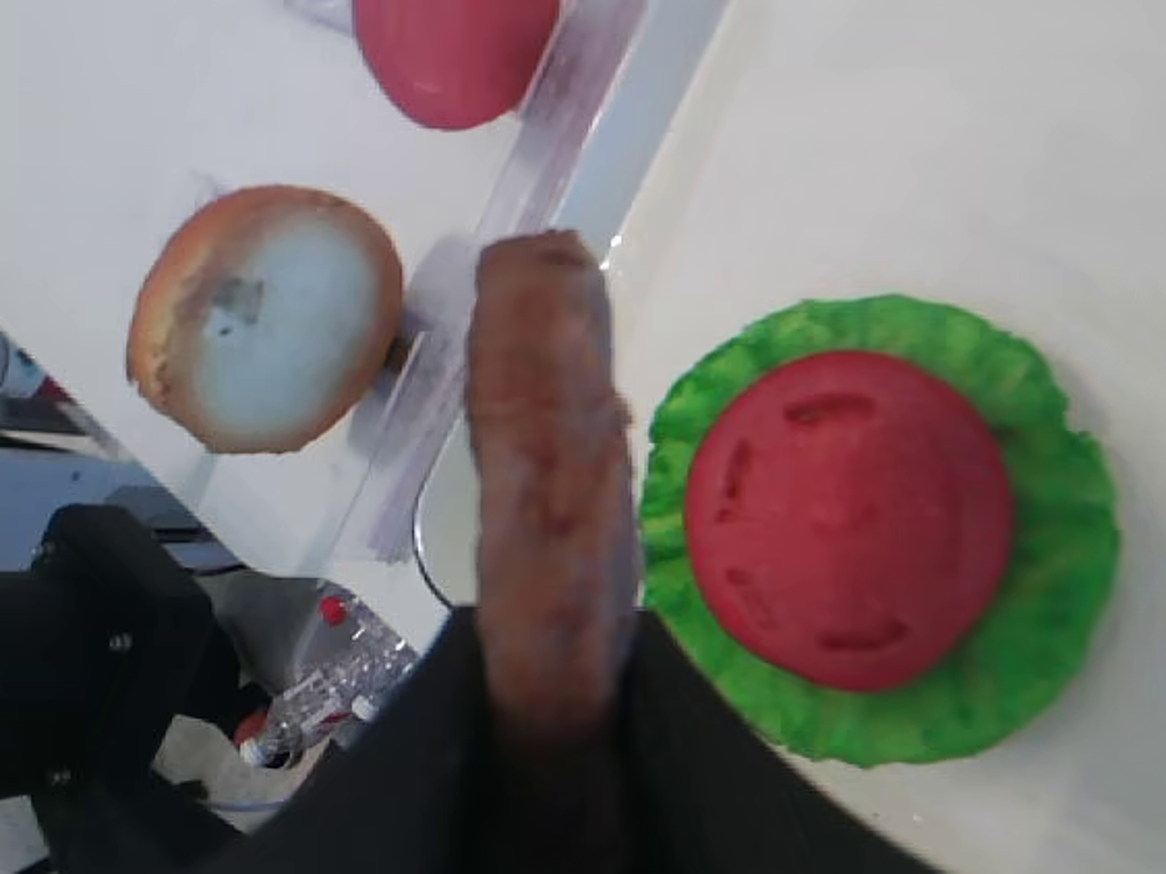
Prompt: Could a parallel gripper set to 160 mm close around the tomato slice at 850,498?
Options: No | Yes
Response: Yes

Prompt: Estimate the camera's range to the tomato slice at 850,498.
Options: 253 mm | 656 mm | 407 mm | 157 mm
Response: 253 mm

